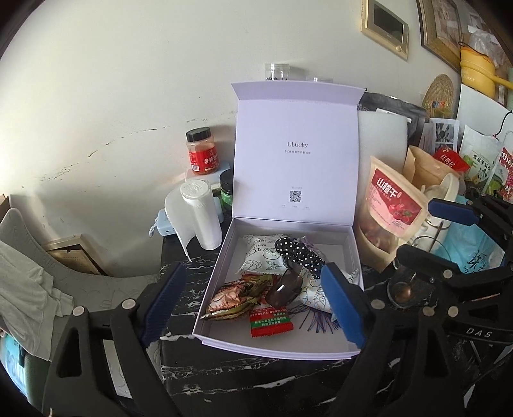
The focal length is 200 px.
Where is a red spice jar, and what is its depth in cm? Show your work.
Location: (202, 150)
Edge pixels: (188, 154), (216, 148)
Apparent size = √((216 − 188)² + (154 − 148)²) = 29 px
Real size ≈ 6.8 cm
Distance = focal length × real size ÷ apparent size = 200 × 6.8 ÷ 29 = 46.9 cm
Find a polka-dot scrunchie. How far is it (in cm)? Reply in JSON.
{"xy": [299, 255], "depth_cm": 27.4}
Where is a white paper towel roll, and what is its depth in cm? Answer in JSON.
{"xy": [202, 218], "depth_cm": 33.1}
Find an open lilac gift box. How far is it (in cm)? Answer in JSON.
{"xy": [351, 243], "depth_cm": 31.8}
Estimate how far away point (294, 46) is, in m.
0.369
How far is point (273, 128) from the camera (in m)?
0.336
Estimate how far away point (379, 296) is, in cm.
27.5
